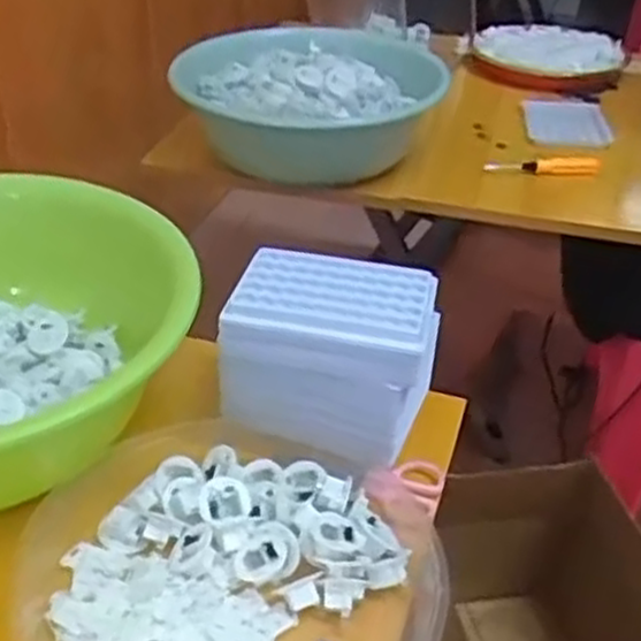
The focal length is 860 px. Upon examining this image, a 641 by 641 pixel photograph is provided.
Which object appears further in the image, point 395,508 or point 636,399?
point 636,399

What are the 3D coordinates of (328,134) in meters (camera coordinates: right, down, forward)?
(0.007, -0.181, 0.851)

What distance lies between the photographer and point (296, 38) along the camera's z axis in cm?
99.3

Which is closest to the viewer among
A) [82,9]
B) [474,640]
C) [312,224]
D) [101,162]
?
[474,640]

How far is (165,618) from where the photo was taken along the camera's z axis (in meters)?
0.463

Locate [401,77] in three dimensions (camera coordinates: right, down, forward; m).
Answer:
(0.087, -0.266, 0.966)

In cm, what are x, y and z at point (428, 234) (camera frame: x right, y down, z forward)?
(13.8, -11.0, 112.6)

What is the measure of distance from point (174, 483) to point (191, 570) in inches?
2.55

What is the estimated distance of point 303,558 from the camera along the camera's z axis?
50.1 cm

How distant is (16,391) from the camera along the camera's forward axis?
1.930 feet

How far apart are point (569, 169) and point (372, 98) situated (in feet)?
0.793

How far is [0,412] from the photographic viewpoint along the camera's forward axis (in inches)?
22.04

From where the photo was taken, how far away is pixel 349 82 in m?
0.945

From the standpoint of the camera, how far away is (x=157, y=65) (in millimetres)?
1541

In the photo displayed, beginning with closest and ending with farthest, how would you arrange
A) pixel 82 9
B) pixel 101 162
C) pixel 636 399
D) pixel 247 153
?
pixel 247 153, pixel 636 399, pixel 82 9, pixel 101 162

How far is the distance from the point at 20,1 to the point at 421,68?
0.646m

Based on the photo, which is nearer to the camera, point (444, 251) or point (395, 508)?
point (395, 508)

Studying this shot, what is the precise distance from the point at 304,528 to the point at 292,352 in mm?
110

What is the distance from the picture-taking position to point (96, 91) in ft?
4.733

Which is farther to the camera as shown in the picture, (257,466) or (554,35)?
(554,35)

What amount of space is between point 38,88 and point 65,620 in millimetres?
1100

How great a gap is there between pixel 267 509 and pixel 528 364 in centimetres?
101.3

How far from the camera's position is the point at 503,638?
1.036 meters
